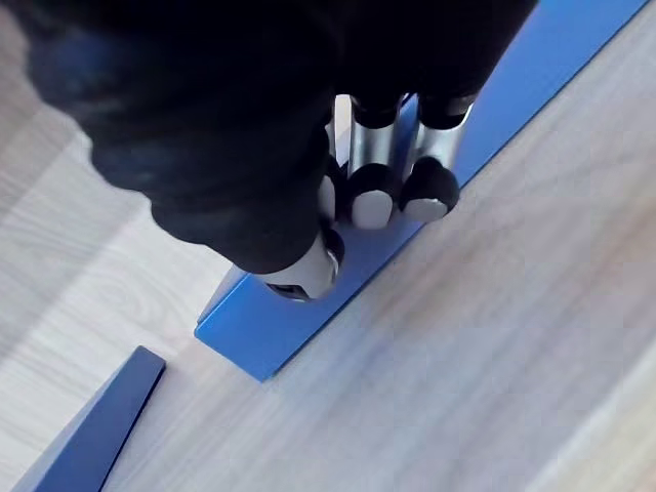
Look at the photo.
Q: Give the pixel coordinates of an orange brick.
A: I can't spot any orange brick.
